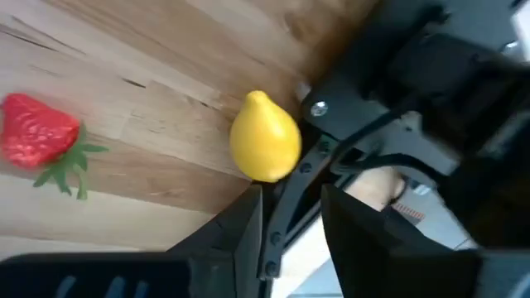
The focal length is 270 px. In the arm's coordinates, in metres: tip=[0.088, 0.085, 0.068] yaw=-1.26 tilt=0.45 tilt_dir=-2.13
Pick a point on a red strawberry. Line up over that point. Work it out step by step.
Red strawberry: at (37, 133)
Spot straight below the gripper: (258, 120)
Gap right in the picture ≈ -0.111 m
Gap up in the picture ≈ 0.005 m, after correcting for the viewing angle (in raw pixels, the point is below the landing spot)
Picture right, in the arm's axes = (cos(yaw), sin(yaw)) = (cos(-1.26), sin(-1.26)) = (0.306, -0.952)
Picture up, in the arm's axes = (-sin(yaw), cos(yaw)) = (0.952, 0.306)
Move = gap right × picture right + gap up × picture up = -0.111 × (0.306, -0.952) + 0.005 × (0.952, 0.306) = (-0.029, 0.107) m
Goal = tip + move = (0.088, 0.085) + (-0.029, 0.107) = (0.059, 0.192) m
Distance to move = √((-0.029)² + 0.107²) = 0.111 m
Lined up to begin with (within 0.02 m)? 0.111 ≥ 0.02, so no
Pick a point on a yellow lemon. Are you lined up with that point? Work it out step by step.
Yellow lemon: at (265, 146)
Spot straight below the gripper: (258, 120)
Gap right in the picture ≈ 0.002 m
Gap up in the picture ≈ -0.015 m
Picture right, in the arm's axes = (cos(yaw), sin(yaw)) = (cos(-1.26), sin(-1.26)) = (0.306, -0.952)
Picture up, in the arm's axes = (-sin(yaw), cos(yaw)) = (0.952, 0.306)
Move = gap right × picture right + gap up × picture up = 0.002 × (0.306, -0.952) + (-0.015) × (0.952, 0.306) = (-0.014, -0.006) m
Goal = tip + move = (0.088, 0.085) + (-0.014, -0.006) = (0.074, 0.079) m
Distance to move = √((-0.014)² + (-0.006)²) = 0.015 m
Lined up (within 0.02 m)? 0.015 < 0.02, so yes
